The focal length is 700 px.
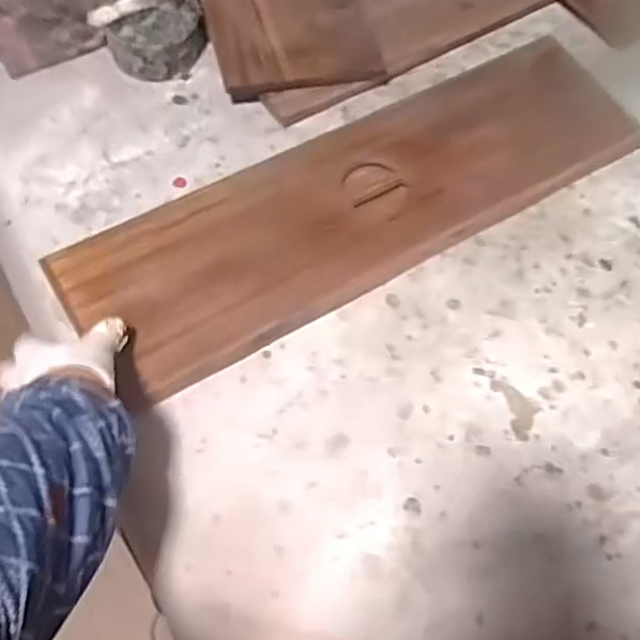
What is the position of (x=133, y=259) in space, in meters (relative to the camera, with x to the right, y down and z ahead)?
(-0.178, -0.057, 0.668)

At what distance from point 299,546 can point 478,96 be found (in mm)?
522

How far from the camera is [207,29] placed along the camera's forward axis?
806mm

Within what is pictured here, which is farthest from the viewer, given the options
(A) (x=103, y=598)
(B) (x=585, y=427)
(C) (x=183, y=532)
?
(A) (x=103, y=598)

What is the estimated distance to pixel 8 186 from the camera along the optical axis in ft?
2.329

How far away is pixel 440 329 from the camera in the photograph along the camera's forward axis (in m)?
0.679

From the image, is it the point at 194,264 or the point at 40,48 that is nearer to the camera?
the point at 194,264

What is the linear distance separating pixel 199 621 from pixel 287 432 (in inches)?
6.69

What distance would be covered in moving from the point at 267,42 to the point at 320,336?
0.349 metres

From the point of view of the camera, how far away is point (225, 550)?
573mm

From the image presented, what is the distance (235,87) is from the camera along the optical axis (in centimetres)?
76.6

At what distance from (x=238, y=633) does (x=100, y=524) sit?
18.2 cm

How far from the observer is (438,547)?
0.574 m

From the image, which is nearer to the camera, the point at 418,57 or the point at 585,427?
the point at 585,427

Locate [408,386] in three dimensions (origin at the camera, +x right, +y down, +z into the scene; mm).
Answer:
(82, 62, 648)

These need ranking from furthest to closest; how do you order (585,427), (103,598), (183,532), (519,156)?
1. (103,598)
2. (519,156)
3. (585,427)
4. (183,532)

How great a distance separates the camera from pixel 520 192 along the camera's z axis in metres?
0.752

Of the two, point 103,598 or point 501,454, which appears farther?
point 103,598

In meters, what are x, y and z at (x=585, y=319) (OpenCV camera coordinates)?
(0.264, 0.000, 0.692)

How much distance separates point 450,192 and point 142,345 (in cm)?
35.2

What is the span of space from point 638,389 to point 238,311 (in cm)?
38.7

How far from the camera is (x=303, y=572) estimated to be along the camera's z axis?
564 millimetres

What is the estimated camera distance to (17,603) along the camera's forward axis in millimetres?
335
